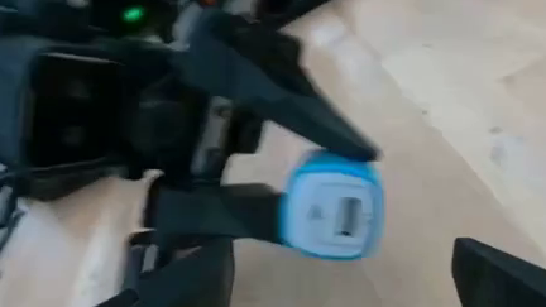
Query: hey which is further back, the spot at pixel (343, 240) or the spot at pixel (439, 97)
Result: The spot at pixel (439, 97)
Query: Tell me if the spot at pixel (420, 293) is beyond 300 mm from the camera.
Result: No
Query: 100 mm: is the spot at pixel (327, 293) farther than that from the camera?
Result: Yes
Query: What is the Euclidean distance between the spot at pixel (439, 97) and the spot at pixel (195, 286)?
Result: 228 mm
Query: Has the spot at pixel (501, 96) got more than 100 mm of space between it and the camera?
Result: Yes
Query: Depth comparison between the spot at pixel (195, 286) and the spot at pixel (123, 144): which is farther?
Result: The spot at pixel (123, 144)
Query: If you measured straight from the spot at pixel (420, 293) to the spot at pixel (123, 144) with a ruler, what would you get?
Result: 142 mm
